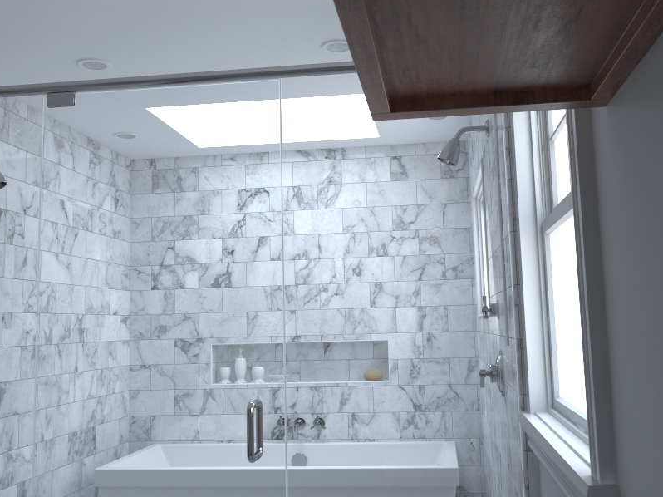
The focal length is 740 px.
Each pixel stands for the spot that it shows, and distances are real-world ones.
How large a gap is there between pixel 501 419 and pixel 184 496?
2.25 meters

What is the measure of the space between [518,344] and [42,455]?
426 centimetres

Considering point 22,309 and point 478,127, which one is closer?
point 22,309

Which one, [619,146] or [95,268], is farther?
[95,268]

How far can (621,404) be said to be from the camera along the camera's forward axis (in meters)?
1.10

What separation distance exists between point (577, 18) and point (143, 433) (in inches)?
233

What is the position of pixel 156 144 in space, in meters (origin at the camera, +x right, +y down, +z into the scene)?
(-1.73, -1.03, 7.31)

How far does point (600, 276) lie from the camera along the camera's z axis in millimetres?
1192

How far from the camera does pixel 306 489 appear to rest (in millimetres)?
5160

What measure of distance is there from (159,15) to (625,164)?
84.1 inches

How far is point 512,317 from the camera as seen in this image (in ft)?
16.4

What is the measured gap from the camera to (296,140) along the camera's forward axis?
7405 millimetres

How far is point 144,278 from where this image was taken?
22.6 ft

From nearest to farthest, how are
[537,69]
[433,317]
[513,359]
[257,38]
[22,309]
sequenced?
[537,69]
[257,38]
[513,359]
[22,309]
[433,317]

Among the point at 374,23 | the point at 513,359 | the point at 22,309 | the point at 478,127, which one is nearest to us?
the point at 374,23

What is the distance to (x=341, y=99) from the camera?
7.67 meters

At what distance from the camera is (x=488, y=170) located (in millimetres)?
6201

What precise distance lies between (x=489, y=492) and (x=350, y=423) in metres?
1.23

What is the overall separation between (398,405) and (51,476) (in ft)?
8.96

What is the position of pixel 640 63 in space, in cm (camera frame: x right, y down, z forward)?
(39, -23, 92)

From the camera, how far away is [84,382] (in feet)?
19.4

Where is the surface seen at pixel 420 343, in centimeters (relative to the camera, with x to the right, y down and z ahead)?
(79, 85, 656)

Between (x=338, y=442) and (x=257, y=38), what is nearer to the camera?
(x=257, y=38)
